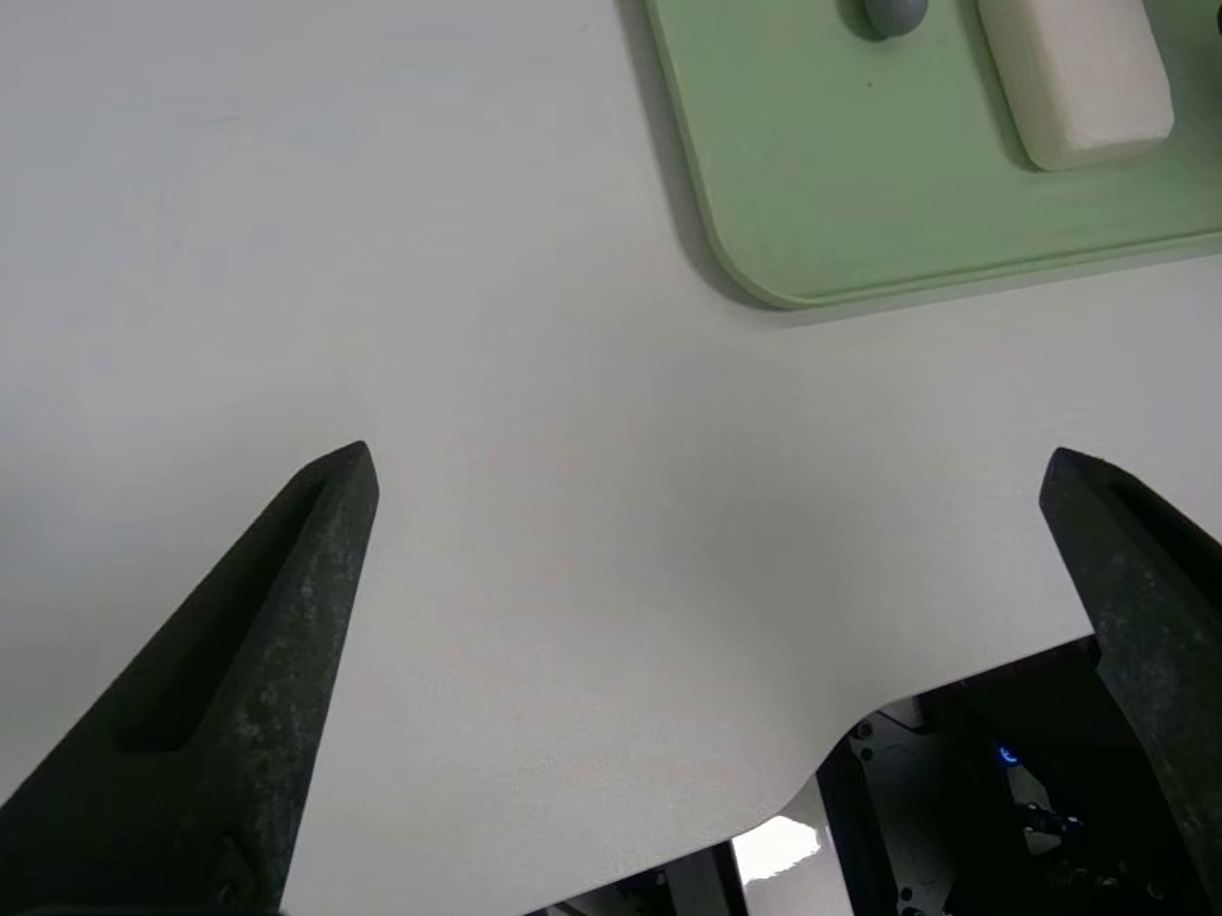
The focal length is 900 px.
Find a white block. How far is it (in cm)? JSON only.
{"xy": [1073, 46], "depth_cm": 34.3}
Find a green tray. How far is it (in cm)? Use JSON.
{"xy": [870, 189], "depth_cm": 33.9}
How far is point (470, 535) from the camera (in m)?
0.282
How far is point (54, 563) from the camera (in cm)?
24.8
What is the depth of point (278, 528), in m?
0.101
